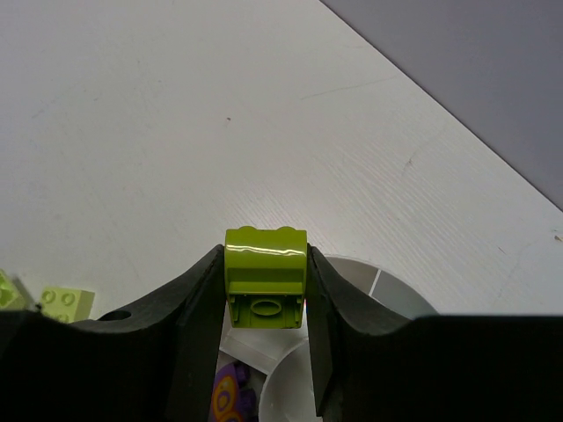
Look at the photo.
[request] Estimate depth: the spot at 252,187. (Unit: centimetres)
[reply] approximately 30.8 centimetres
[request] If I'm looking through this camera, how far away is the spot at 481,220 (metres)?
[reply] approximately 0.290 metres
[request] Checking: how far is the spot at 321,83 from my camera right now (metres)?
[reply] approximately 0.343 metres
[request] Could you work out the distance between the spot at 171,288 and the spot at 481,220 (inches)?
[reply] approximately 11.0 inches
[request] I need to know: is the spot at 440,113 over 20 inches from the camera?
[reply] no
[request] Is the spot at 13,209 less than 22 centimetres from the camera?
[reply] no
